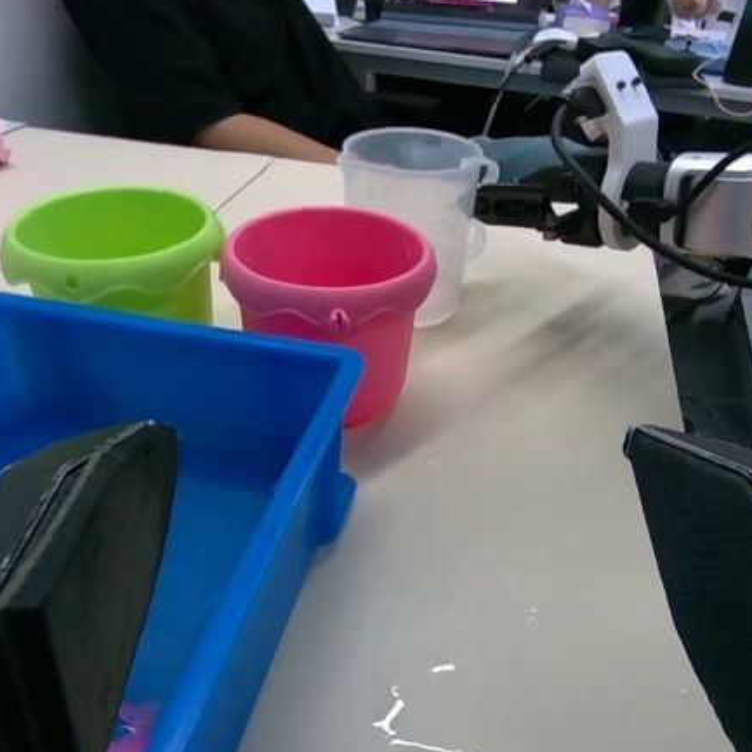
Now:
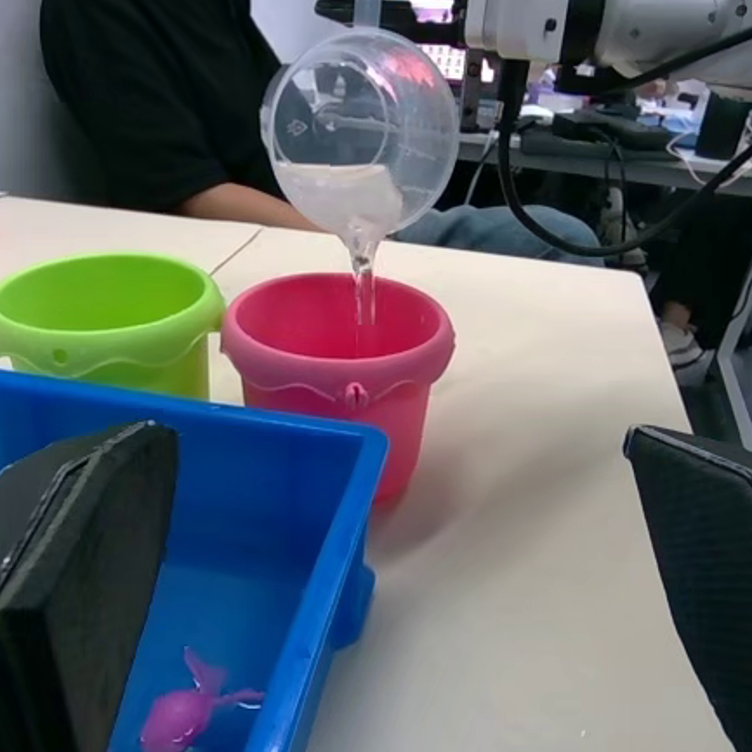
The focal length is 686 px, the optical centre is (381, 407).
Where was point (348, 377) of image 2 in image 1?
[333, 304]
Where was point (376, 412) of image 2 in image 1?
[360, 335]
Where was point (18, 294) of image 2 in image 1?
[35, 225]
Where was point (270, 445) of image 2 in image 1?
[261, 365]
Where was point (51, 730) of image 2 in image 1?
on the gripper
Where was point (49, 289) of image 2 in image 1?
[63, 220]
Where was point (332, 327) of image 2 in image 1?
[327, 257]
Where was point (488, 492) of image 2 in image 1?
[470, 414]
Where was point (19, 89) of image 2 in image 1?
[35, 16]
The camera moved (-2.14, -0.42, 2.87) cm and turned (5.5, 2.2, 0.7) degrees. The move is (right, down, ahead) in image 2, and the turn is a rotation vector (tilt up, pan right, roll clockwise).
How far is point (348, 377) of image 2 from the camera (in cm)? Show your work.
In image 1: (333, 304)
Lens distortion: small
Without the rotation = (333, 304) rotated by (-5.5, -2.2, -0.7) degrees = (306, 371)
Shift in x = 306 - 348 = -42 px
Pixels from centre = 306 - 381 = -75 px
Depth = (focal length * move right - pixels from centre * move ahead) / shift = (686 * (-2.14) - (-75) * 2.87) / (-42) = (-1468.04 - (-215.25)) / (-42) = -1252.79 / (-42) = 29.8 cm
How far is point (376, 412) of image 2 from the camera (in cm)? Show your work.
In image 1: (360, 335)
Lens distortion: small
Without the rotation = (360, 335) rotated by (-5.5, -2.2, -0.7) degrees = (333, 401)
Shift in x = 333 - 376 = -43 px
Pixels from centre = 333 - 381 = -48 px
Depth = (focal length * move right - pixels from centre * move ahead) / shift = (686 * (-2.14) - (-48) * 2.87) / (-43) = (-1468.04 - (-137.76)) / (-43) = -1330.28 / (-43) = 30.9 cm
